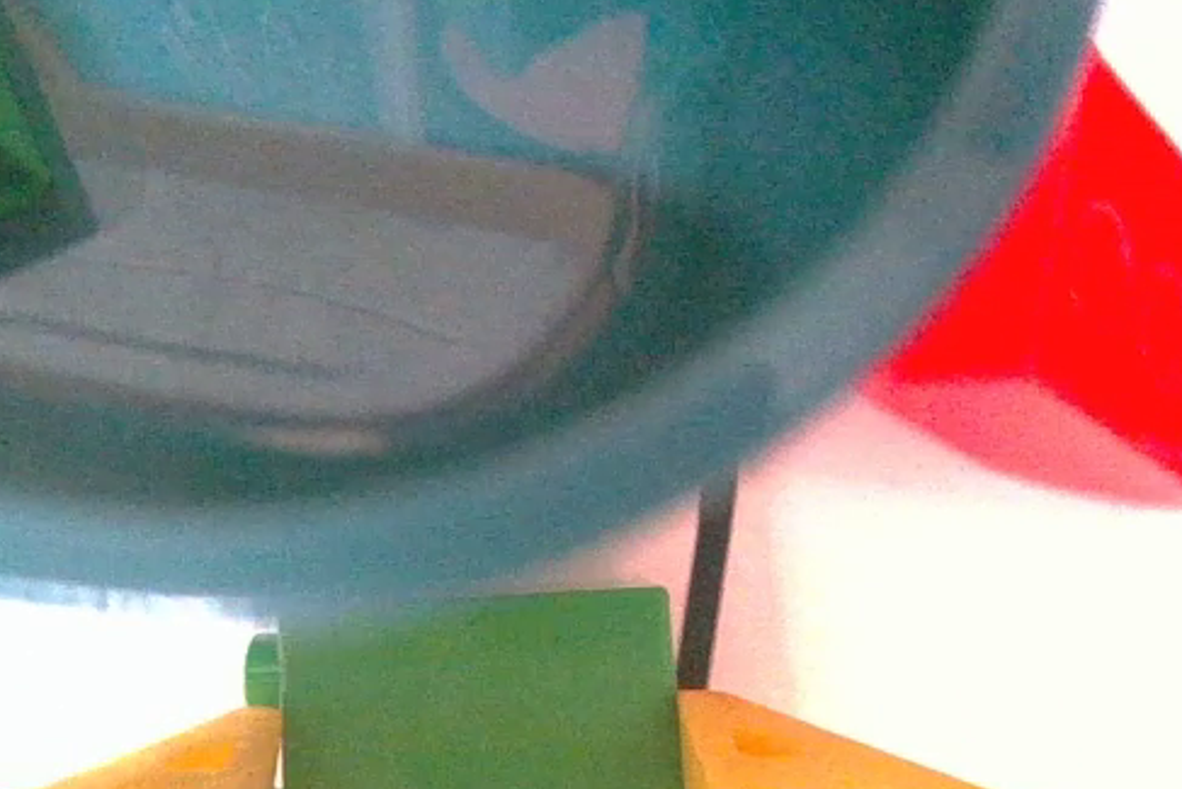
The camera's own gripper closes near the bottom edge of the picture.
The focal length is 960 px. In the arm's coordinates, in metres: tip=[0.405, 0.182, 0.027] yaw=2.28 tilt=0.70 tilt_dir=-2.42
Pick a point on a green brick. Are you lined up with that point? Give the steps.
Green brick: pixel (481, 753)
Going straight down, the gripper lands at: (476, 757)
Gap right in the image: about 0.001 m
Gap up in the image: about 0.002 m
Image right, in the arm's axes = (cos(yaw), sin(yaw)) = (cos(2.28), sin(2.28)) = (-0.651, 0.759)
Image up, in the arm's axes = (-sin(yaw), cos(yaw)) = (-0.759, -0.651)
Move = gap right * image right + gap up * image up = 0.001 * (-0.651, 0.759) + 0.002 * (-0.759, -0.651) = (-0.002, -0.001) m
Goal = tip + move = (0.405, 0.182) + (-0.002, -0.001) = (0.403, 0.181) m
Length of the move = sqrt((-0.002)^2 + (-0.001)^2) = 0.002 m
Lined up (within 0.02 m)? 0.002 < 0.02, so yes
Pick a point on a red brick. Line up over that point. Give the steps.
Red brick: pixel (1076, 331)
Going straight down, the gripper lands at: (476, 757)
Gap right in the image: about 0.055 m
Gap up in the image: about 0.037 m
Image right, in the arm's axes = (cos(yaw), sin(yaw)) = (cos(2.28), sin(2.28)) = (-0.651, 0.759)
Image up, in the arm's axes = (-sin(yaw), cos(yaw)) = (-0.759, -0.651)
Move = gap right * image right + gap up * image up = 0.055 * (-0.651, 0.759) + 0.037 * (-0.759, -0.651) = (-0.064, 0.018) m
Goal = tip + move = (0.405, 0.182) + (-0.064, 0.018) = (0.341, 0.200) m
Length of the move = sqrt((-0.064)^2 + 0.018^2) = 0.066 m
Already lined up (within 0.02 m)? 0.066 >= 0.02, so no
